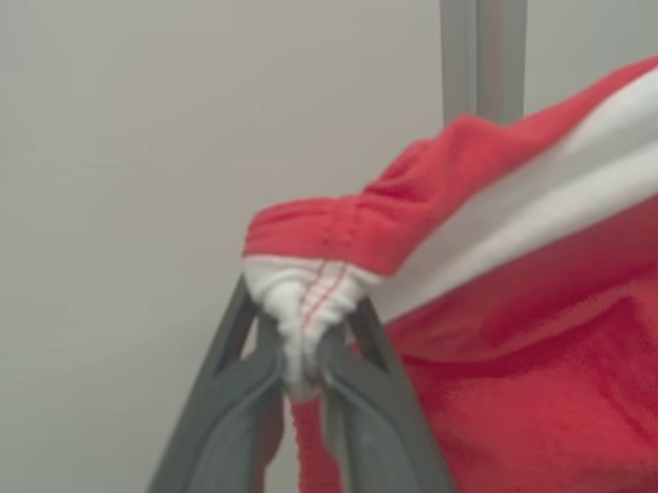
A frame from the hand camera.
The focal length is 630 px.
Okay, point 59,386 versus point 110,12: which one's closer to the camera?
point 110,12

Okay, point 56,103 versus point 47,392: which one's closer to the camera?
point 56,103

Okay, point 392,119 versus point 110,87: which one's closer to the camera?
point 110,87

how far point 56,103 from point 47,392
155 mm

